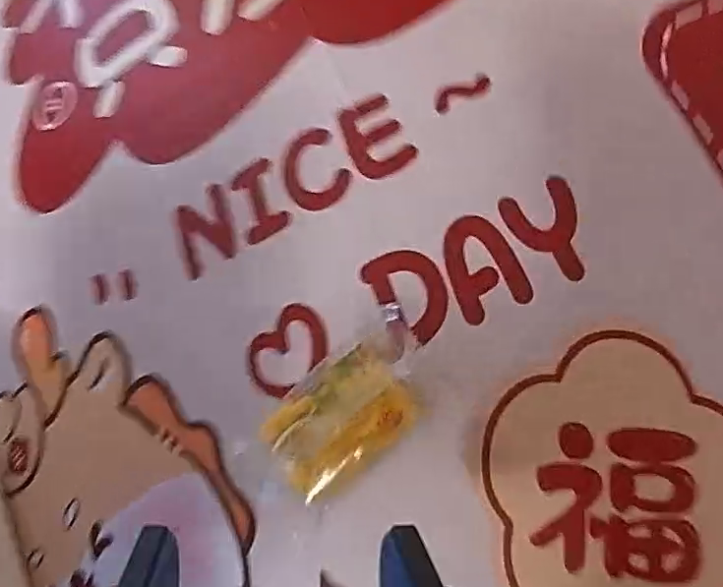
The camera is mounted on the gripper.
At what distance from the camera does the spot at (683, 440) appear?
141 millimeters.
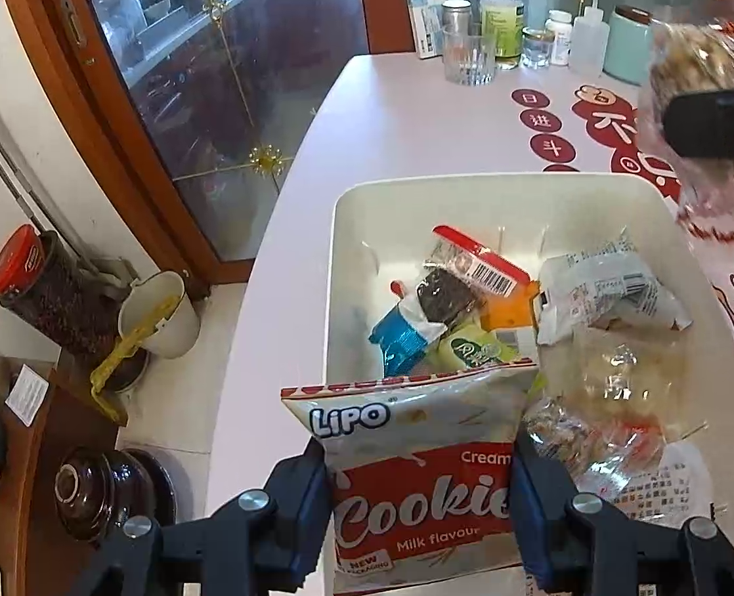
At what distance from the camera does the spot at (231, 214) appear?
1091 millimeters.
